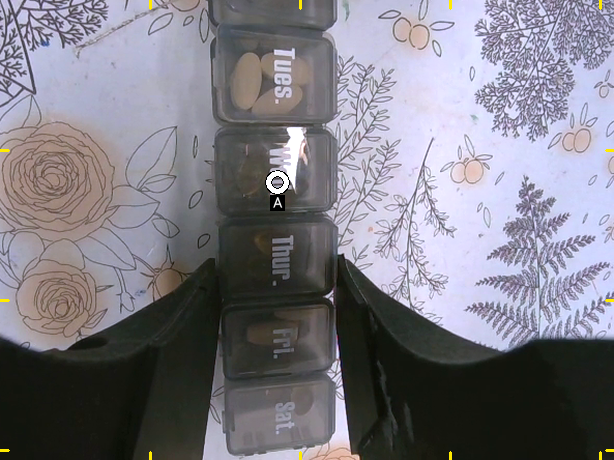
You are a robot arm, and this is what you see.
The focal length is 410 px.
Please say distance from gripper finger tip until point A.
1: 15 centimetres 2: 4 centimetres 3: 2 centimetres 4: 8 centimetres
2

